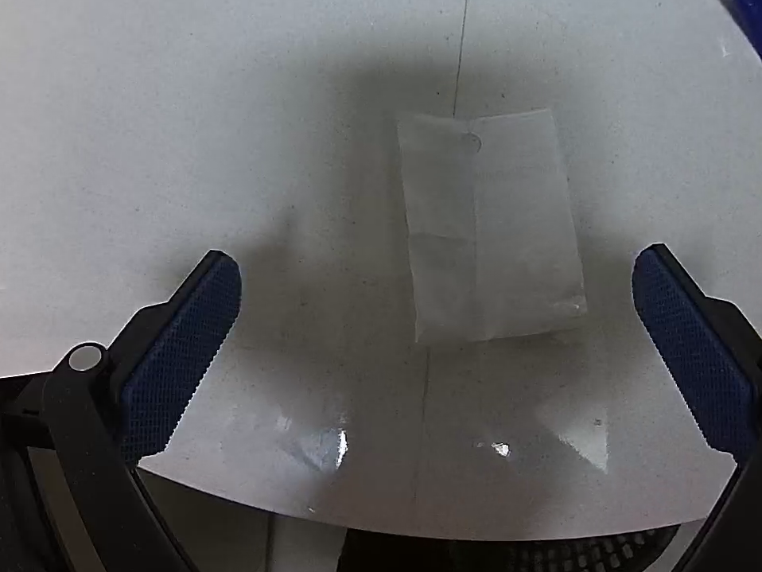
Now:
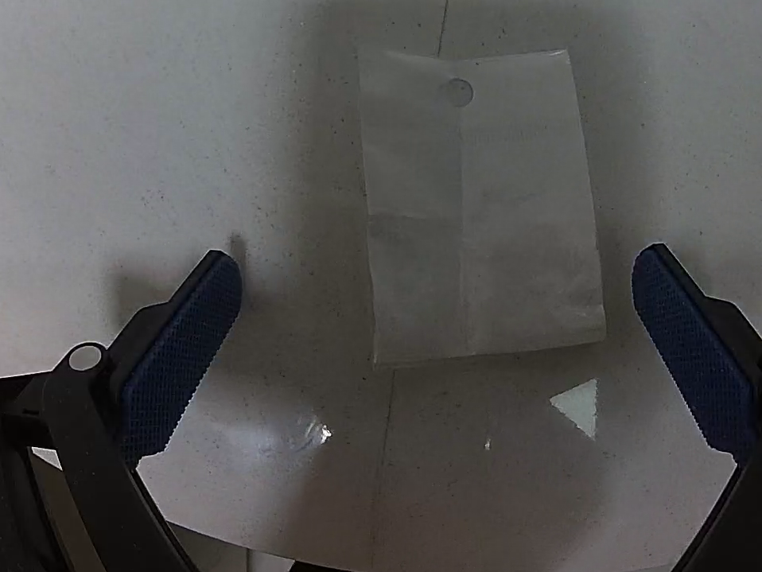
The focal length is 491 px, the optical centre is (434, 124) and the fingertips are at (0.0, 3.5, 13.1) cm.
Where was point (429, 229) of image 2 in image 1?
[453, 245]
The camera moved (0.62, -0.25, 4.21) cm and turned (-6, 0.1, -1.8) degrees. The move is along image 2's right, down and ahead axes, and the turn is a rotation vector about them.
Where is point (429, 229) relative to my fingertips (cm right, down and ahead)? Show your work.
In image 1: (453, 245)
Lens distortion: small
With the camera's turn undone = (453, 245) rotated by (6, -0.1, 1.8) degrees = (449, 192)
Disparity in y = 192 − 229 = -37 px
Pixels from centre = 192 − 124 = 68 px
Depth = (focal length × move down − pixels from centre × move ahead) / disparity = (491 × (-0.25) − 68 × 4.21) / (-37) = (-122.75 − 286.28) / (-37) = -409.03 / (-37) = 11.1 cm
Right of the camera = (x − centre x) × depth / focal length = (429 − 434) × 11.1 / 491 = -0.1 cm
Down from the camera = (y − centre y) × depth / focal length = (229 − 124) × 11.1 / 491 = 2.4 cm
Offset = (right, down, depth) − fingertips = (-0.1, 2.4, 11.1) − (0.0, 3.5, 13.1) = (-0.1, -1.1, -2.0) cm
Between the fingers? maybe
